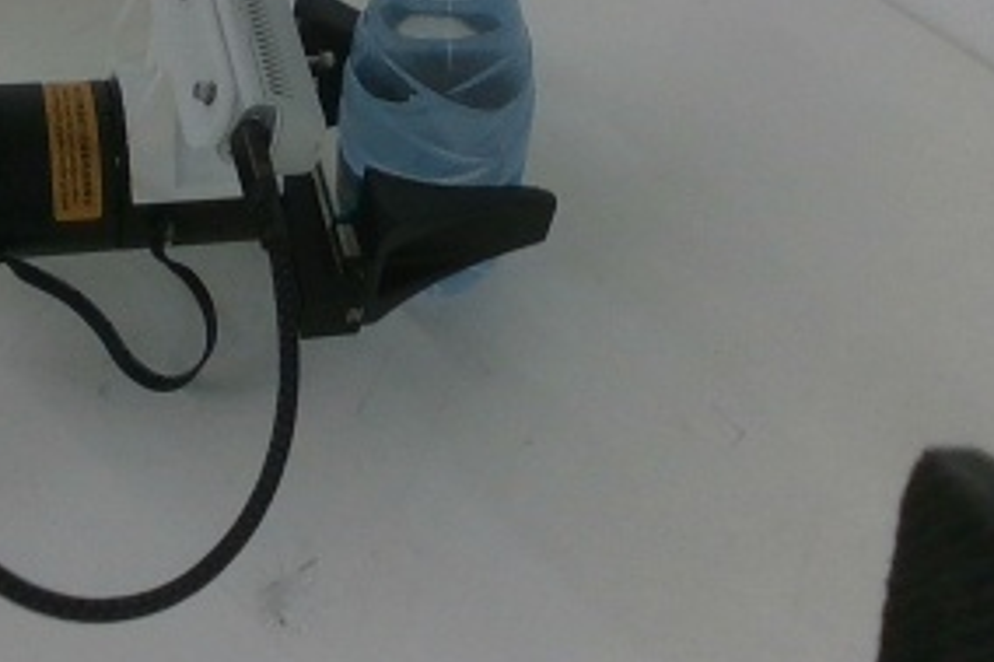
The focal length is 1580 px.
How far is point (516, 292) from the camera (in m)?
0.58
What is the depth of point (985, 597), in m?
0.10
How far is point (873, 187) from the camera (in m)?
0.62
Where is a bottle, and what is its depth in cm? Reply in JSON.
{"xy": [435, 113], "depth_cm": 47.6}
